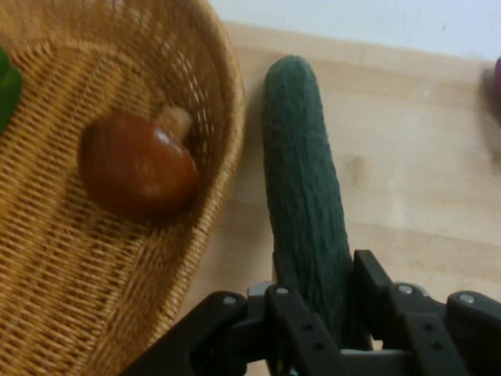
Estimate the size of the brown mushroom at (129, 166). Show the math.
Physical size ~ 6.6 cm
Opposite edges: (79, 172), (193, 159)
Size in pixels = sqrt((193 - 79)**2 + (172 - 159)**2) = 115 px
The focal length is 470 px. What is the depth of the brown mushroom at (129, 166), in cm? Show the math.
Depth = focal length * physical size / size in pixels = 470 * 6.6 / 115 = 27.0 cm
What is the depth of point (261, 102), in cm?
33.6
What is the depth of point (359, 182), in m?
0.323
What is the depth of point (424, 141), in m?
0.331
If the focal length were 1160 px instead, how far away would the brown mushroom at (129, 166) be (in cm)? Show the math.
Depth = focal length * physical size / size in pixels = 1160 * 6.6 / 115 = 66.6 cm
